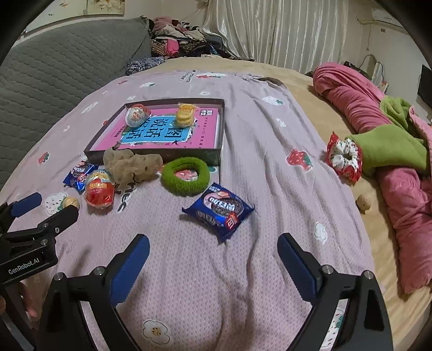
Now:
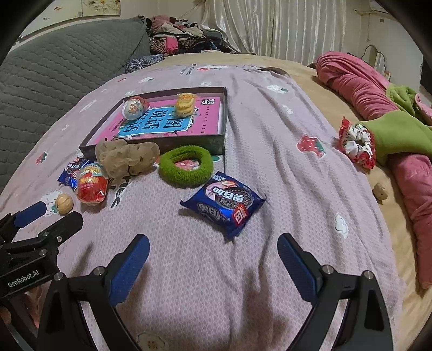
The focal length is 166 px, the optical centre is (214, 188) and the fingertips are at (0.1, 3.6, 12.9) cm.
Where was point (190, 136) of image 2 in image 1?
[189, 148]
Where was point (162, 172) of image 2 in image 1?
[164, 181]
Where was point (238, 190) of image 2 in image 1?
[231, 200]
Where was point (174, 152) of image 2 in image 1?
[175, 162]
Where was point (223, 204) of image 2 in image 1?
[217, 212]
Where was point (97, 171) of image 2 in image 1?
[105, 177]
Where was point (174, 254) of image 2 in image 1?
[176, 253]
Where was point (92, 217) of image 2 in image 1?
[99, 219]
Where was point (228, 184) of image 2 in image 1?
[223, 194]
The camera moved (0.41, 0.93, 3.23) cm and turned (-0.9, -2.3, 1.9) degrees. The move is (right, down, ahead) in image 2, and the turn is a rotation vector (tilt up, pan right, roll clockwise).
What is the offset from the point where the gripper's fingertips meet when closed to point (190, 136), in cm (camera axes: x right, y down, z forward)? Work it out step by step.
Match in image 1: (189, 148)
Lens distortion: too large to triangulate
Depth by eye ≈ 23.9 cm
Right of the camera ≈ -3.7 cm
Down from the camera ≈ -7.8 cm
From the fingertips = (right, down, depth) - fingertips = (-3.7, -7.8, 23.9) - (0.1, 3.6, 12.9) = (-3.8, -11.4, 11.0) cm
Between the fingers? no
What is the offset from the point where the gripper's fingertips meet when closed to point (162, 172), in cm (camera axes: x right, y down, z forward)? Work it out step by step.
Match in image 1: (164, 181)
Lens distortion: small
Without the rotation = (164, 181) rotated by (0.9, 2.3, -1.9) degrees = (171, 180)
Shift in x = 171 - 162 = 9 px, too small to triangulate
Depth by eye ≈ 21.3 cm
Right of the camera ≈ -7.0 cm
Down from the camera ≈ -2.2 cm
From the fingertips = (right, down, depth) - fingertips = (-7.0, -2.2, 21.3) - (0.1, 3.6, 12.9) = (-7.1, -5.8, 8.4) cm
Between the fingers? no
